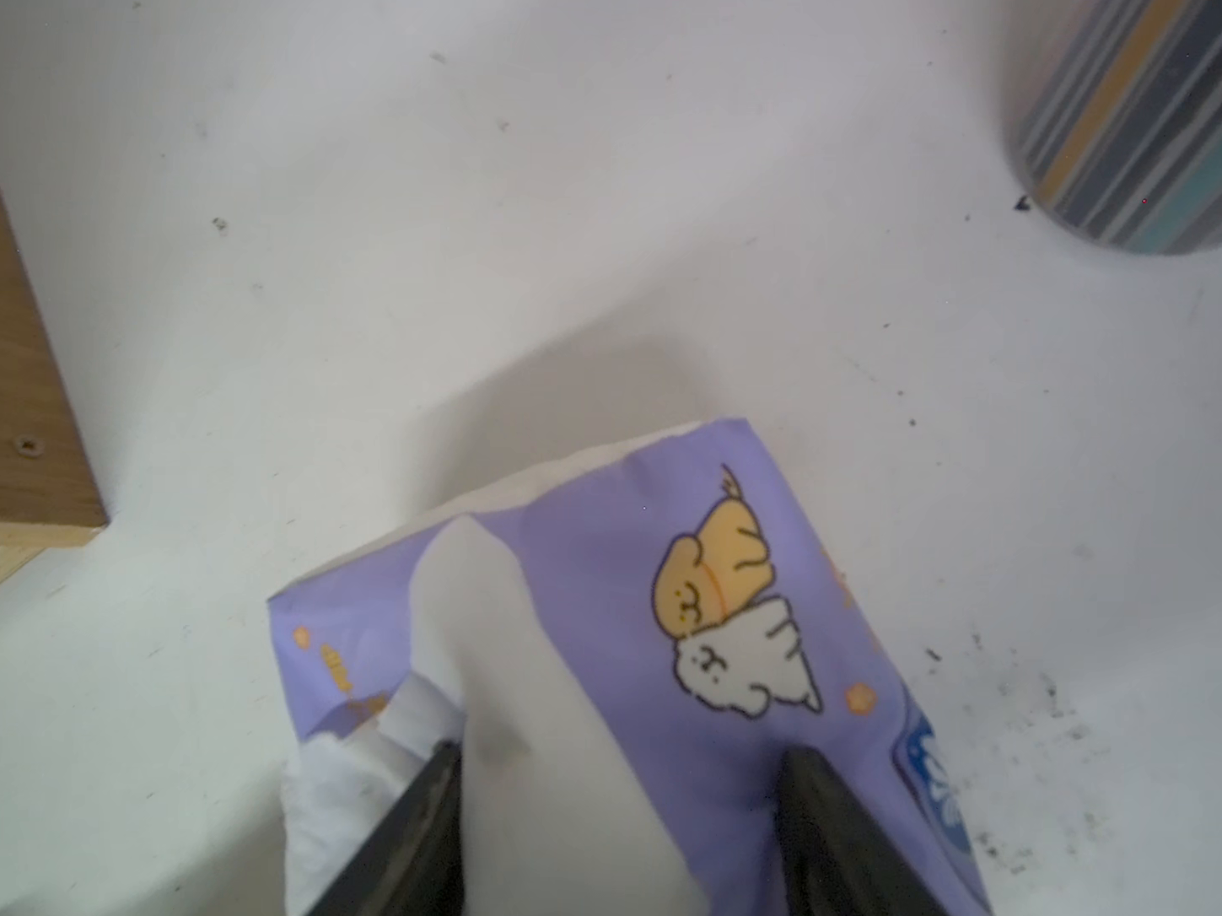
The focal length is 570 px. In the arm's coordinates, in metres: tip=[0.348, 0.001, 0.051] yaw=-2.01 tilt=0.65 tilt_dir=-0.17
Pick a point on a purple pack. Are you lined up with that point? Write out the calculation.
Purple pack: at (723, 584)
Going straight down, the gripper lands at: (653, 707)
Error right in the image ≈ 0.019 m
Error up in the image ≈ 0.031 m
Image right, in the arm's axes = (cos(yaw), sin(yaw)) = (cos(-2.01), sin(-2.01)) = (-0.425, -0.905)
Image up, in the arm's axes = (-sin(yaw), cos(yaw)) = (0.905, -0.425)
Move = error right × image right + error up × image up = 0.019 × (-0.425, -0.905) + 0.031 × (0.905, -0.425) = (0.020, -0.030) m
Goal = tip + move = (0.348, 0.001) + (0.020, -0.030) = (0.368, -0.029) m
Length of the move = √(0.020² + (-0.030)²) = 0.036 m
Lined up (within 0.02 m)? 0.036 ≥ 0.02, so no
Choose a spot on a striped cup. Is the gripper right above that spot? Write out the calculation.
Striped cup: at (1204, 104)
Going straight down, the gripper lands at: (653, 707)
Error right in the image ≈ 0.104 m
Error up in the image ≈ 0.110 m
Image right, in the arm's axes = (cos(yaw), sin(yaw)) = (cos(-2.01), sin(-2.01)) = (-0.425, -0.905)
Image up, in the arm's axes = (-sin(yaw), cos(yaw)) = (0.905, -0.425)
Move = error right × image right + error up × image up = 0.104 × (-0.425, -0.905) + 0.110 × (0.905, -0.425) = (0.055, -0.141) m
Goal = tip + move = (0.348, 0.001) + (0.055, -0.141) = (0.403, -0.140) m
Length of the move = √(0.055² + (-0.141)²) = 0.151 m
Lined up (within 0.02 m)? 0.151 ≥ 0.02, so no
